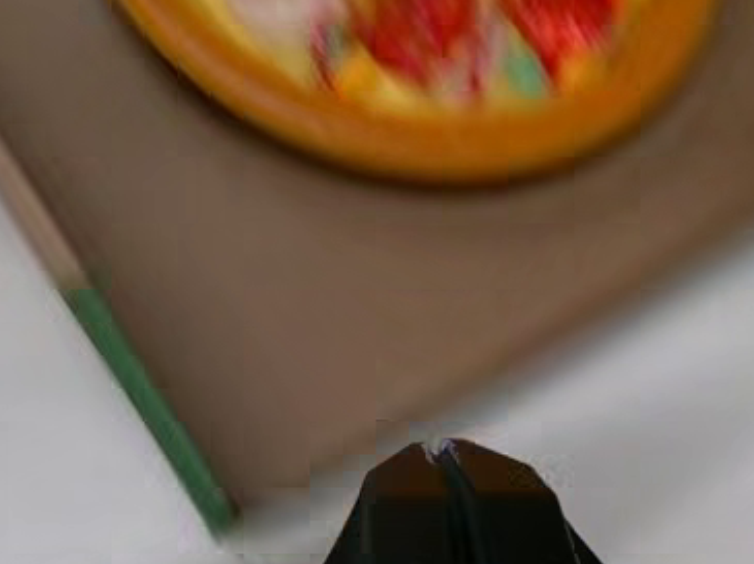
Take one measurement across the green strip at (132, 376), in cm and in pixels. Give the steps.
True span ≈ 5.7 cm
Endpoints: (78, 290), (228, 527)
Apparent span = √((228 - 78)² + (527 - 290)²) = 280 px
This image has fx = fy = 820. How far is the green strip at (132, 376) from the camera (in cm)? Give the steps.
Distance from the camera = focal length · true span / apparent span = 820 · 5.7 / 280 = 16.7 cm
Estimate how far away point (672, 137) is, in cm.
22.4
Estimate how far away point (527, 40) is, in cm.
20.6
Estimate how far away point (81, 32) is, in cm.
19.5
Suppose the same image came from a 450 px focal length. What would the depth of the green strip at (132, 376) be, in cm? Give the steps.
Distance from the camera = focal length · true span / apparent span = 450 · 5.7 / 280 = 9.2 cm
